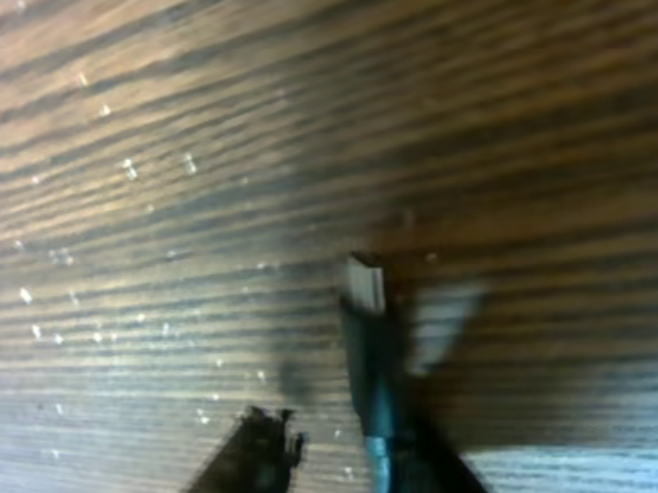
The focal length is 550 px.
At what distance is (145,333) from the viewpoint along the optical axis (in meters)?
0.11

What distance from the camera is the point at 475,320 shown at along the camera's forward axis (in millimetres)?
80

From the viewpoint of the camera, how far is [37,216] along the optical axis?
10.9 centimetres

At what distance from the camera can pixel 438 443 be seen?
0.257ft

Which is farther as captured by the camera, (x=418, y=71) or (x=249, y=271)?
(x=249, y=271)

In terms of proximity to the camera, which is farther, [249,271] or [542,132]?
[249,271]

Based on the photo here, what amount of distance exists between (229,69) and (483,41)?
0.114 feet

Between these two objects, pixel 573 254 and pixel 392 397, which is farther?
pixel 392 397

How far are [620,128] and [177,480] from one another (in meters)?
0.13

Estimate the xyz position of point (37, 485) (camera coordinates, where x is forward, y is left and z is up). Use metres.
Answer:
(0.179, 0.093, -0.077)

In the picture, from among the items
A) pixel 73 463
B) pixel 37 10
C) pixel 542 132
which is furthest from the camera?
pixel 73 463

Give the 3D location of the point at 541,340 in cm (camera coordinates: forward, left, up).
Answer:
(7.7, -3.1, -1.4)

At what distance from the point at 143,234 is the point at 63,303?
36mm

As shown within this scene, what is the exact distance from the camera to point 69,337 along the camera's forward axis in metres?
0.13

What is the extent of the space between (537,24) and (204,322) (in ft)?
0.25

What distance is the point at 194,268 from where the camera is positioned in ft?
0.32

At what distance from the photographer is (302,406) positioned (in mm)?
106

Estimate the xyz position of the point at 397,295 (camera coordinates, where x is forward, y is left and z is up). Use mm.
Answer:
(83, -11, -7)

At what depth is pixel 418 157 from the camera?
7.1 cm

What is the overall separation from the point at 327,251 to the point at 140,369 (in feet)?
0.20

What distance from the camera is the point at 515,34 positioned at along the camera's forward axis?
0.06 m

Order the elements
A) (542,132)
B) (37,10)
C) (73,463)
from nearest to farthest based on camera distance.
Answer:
1. (542,132)
2. (37,10)
3. (73,463)
